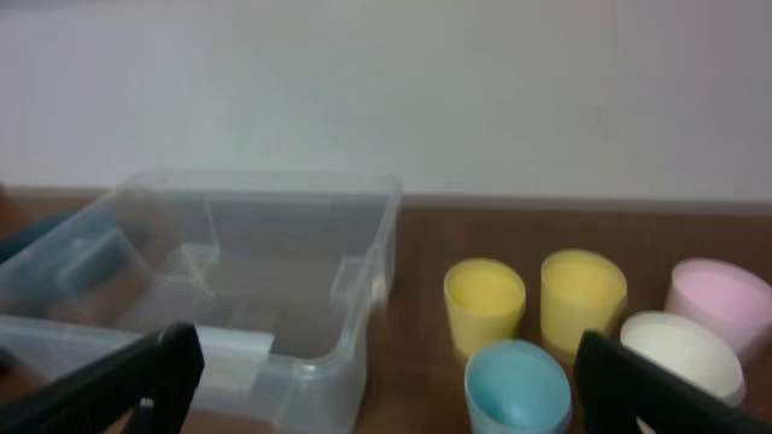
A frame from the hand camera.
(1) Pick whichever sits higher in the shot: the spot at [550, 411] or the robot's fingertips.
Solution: The robot's fingertips.
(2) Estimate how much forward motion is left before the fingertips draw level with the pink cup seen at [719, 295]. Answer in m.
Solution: Approximately 0.233 metres.
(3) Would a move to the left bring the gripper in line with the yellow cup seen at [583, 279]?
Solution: Nope.
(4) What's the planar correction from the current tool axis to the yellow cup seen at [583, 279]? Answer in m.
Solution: Right: 0.204 metres, down: 0.154 metres.
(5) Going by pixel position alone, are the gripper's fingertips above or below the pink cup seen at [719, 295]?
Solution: Below.
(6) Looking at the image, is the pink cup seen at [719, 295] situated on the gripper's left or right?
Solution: Right.
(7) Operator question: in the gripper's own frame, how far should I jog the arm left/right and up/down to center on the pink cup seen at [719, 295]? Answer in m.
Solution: Right: 0.318 metres, down: 0.151 metres.
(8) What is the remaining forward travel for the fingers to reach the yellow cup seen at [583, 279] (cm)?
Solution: Approximately 26.6 centimetres.
